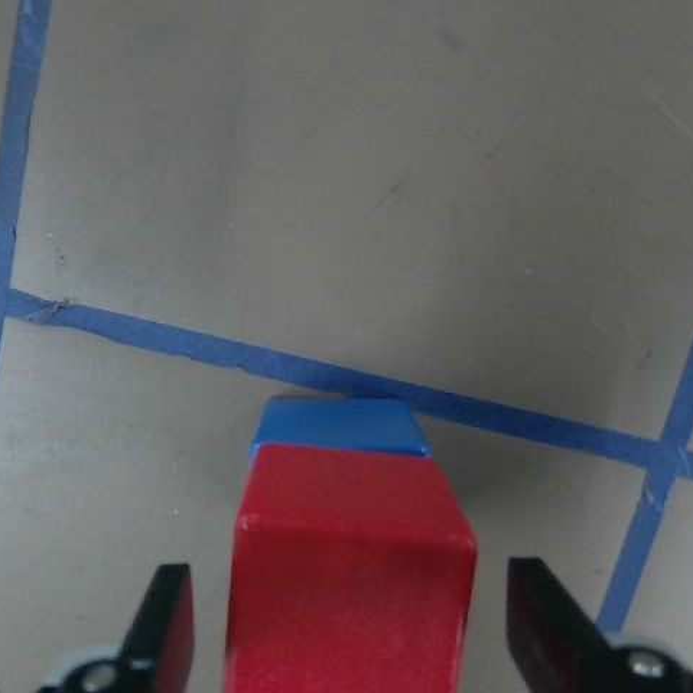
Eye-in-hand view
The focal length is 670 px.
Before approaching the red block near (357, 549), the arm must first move 0.000 m to the right and 0.019 m up.
